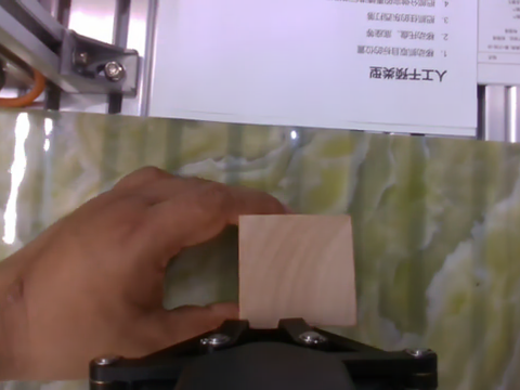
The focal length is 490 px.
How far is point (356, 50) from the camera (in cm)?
32.6
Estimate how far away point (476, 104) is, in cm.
32.3
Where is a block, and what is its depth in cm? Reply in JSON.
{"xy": [296, 247], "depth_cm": 19.1}
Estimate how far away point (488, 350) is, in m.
0.30
